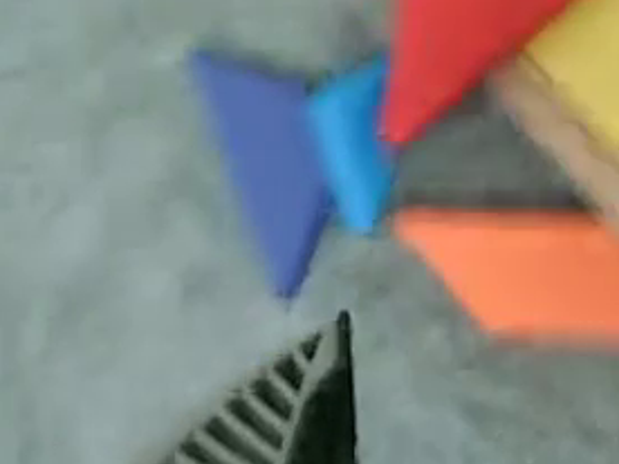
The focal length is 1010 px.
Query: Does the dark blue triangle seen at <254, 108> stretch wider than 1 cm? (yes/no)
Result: yes
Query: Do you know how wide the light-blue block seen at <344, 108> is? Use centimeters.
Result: The real width of the light-blue block seen at <344, 108> is roughly 1.5 cm.
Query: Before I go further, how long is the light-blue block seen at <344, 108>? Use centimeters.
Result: The longest measurement of the light-blue block seen at <344, 108> is around 3.8 cm.
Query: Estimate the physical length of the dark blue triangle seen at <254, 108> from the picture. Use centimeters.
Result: The overall length of the dark blue triangle seen at <254, 108> works out to 5.0 cm.
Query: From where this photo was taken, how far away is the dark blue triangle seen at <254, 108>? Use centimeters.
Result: In this image, the depth of the dark blue triangle seen at <254, 108> is roughly 24.4 cm.
